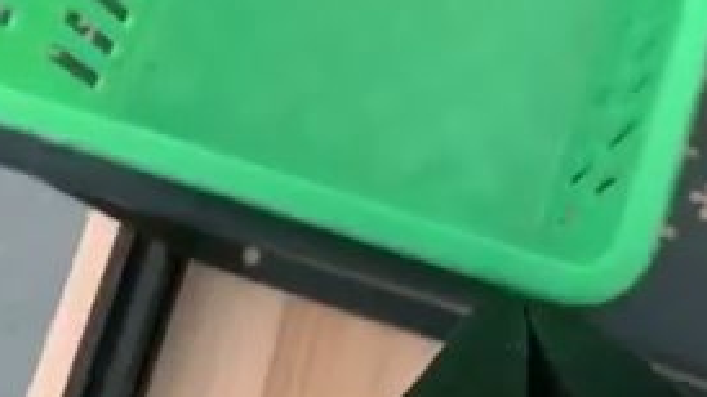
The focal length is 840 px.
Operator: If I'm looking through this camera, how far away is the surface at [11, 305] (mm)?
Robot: 1226 millimeters.
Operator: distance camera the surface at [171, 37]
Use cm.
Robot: 17.4 centimeters.
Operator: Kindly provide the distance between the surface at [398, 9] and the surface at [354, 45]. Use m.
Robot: 0.011 meters.
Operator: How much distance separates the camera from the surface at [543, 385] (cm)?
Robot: 8.5 centimeters.
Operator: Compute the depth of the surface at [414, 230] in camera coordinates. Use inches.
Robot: 4.1 inches.
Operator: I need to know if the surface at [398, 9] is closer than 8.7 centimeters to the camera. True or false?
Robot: False.
